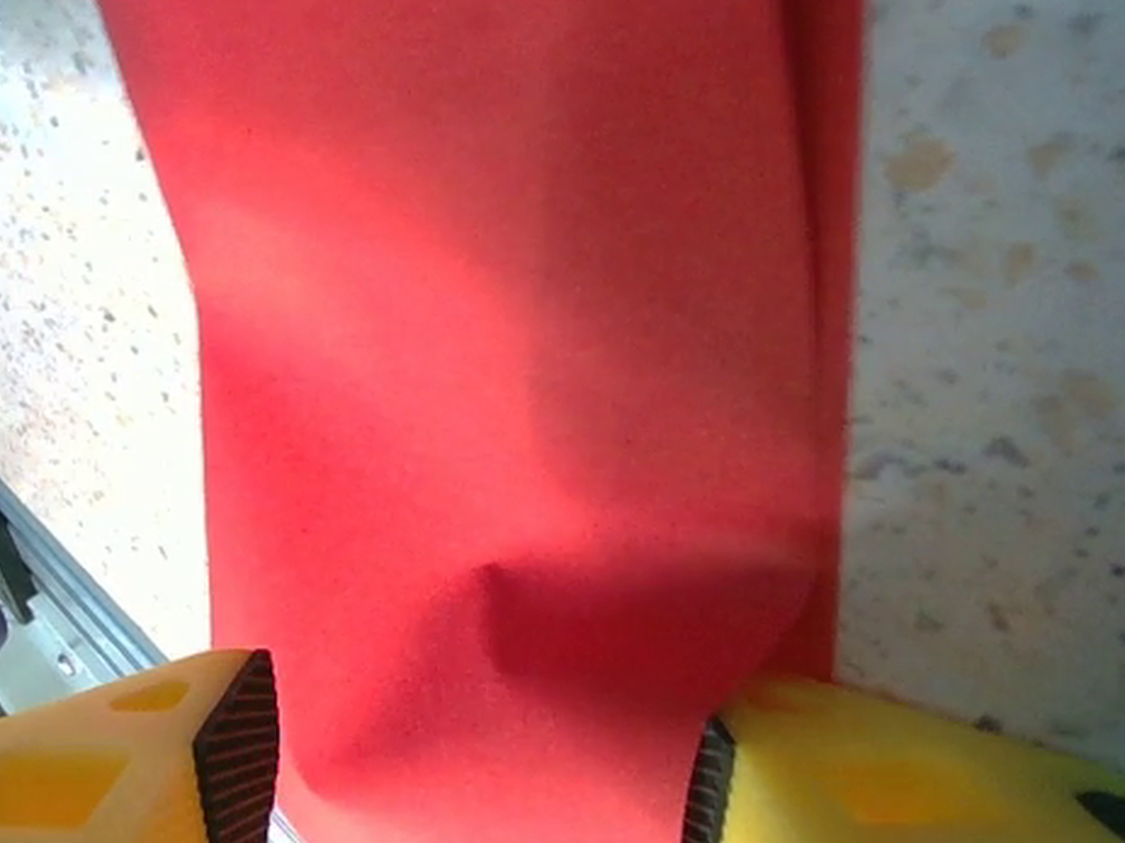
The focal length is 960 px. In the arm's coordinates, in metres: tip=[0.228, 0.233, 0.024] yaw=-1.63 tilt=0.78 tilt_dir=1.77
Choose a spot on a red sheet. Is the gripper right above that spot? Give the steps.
Red sheet: pixel (445, 10)
Going straight down, the gripper lands at: (536, 623)
Offset right in the image ≈ -0.016 m
Offset up in the image ≈ 0.059 m
Image right, in the arm's axes = (cos(yaw), sin(yaw)) = (cos(-1.63), sin(-1.63)) = (-0.059, -0.998)
Image up, in the arm's axes = (-sin(yaw), cos(yaw)) = (0.998, -0.059)
Move = offset right × image right + offset up × image up = -0.016 × (-0.059, -0.998) + 0.059 × (0.998, -0.059) = (0.060, 0.012) m
Target = tip + move = (0.228, 0.233) + (0.060, 0.012) = (0.288, 0.245) m
Distance to move = √(0.060² + 0.012²) = 0.061 m
Lined up (within 0.02 m)? 0.061 ≥ 0.02, so no
